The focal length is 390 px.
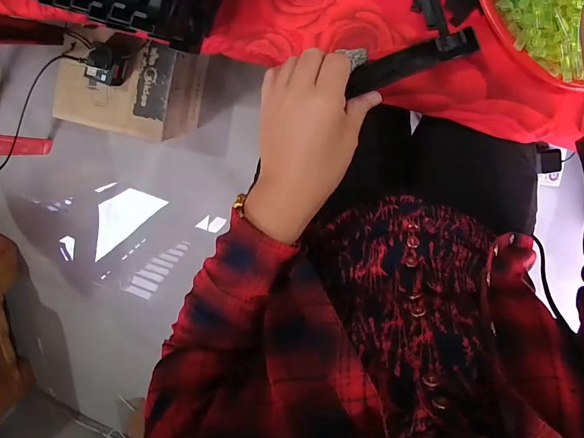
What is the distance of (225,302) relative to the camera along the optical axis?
32.5cm

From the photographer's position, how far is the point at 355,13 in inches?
13.08

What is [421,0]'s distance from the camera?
1.039ft

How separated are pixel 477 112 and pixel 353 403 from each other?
310 millimetres

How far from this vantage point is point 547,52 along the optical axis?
28.3 centimetres

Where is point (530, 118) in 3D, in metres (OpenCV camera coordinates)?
(0.250, -0.103, 0.341)

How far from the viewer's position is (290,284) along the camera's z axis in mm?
323

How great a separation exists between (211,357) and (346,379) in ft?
0.438

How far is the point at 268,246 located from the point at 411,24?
0.247 m

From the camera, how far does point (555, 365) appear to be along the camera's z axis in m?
0.195

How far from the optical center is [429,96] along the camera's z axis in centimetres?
36.0

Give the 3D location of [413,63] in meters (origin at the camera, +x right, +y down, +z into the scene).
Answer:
(0.107, -0.142, 0.318)

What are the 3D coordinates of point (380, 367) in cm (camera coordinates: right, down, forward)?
(5.2, 10.0, 23.9)

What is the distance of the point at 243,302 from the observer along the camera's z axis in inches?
12.81

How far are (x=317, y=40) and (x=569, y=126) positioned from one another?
0.294m

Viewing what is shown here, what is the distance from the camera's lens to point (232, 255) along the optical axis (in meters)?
0.321
